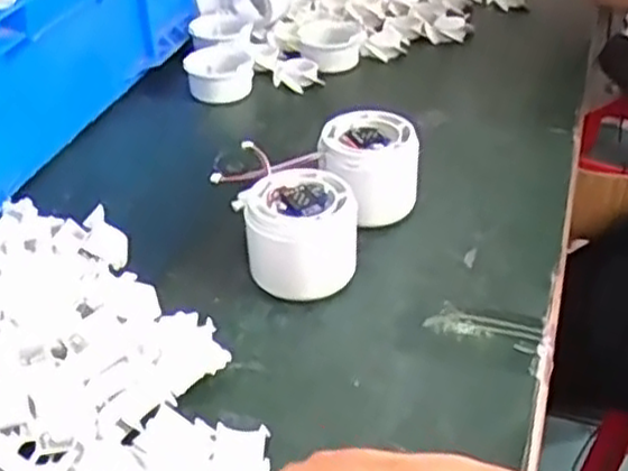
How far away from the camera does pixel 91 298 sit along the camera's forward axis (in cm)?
41.0

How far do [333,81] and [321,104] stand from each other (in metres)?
0.023

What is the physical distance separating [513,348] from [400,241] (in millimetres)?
110

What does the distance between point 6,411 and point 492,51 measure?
0.523 m

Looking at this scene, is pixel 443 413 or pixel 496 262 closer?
pixel 443 413

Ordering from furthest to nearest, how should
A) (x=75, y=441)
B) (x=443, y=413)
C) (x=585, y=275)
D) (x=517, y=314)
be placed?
(x=585, y=275) > (x=517, y=314) > (x=443, y=413) > (x=75, y=441)

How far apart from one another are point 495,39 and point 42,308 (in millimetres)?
493

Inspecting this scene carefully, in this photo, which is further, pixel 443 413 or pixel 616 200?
pixel 616 200

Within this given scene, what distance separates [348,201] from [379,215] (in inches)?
2.66

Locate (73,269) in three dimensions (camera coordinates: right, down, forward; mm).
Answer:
(-129, 18, 434)

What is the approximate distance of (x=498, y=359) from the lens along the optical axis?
1.304 ft

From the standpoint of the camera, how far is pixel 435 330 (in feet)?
1.349

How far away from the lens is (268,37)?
694mm

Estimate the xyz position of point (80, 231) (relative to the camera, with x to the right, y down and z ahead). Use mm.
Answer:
(-132, -2, 457)

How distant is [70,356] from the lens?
37.5cm

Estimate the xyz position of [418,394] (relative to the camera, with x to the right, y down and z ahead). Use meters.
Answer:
(0.049, 0.074, 0.377)

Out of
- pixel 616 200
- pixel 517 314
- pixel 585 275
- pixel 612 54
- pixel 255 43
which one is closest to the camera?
pixel 517 314

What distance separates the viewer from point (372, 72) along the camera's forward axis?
0.666m

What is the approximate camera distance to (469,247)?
18.61 inches

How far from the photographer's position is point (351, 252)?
43.5cm

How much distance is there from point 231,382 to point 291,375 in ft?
0.094

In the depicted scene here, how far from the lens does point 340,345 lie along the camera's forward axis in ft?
1.316

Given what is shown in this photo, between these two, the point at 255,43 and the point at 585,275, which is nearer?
the point at 255,43
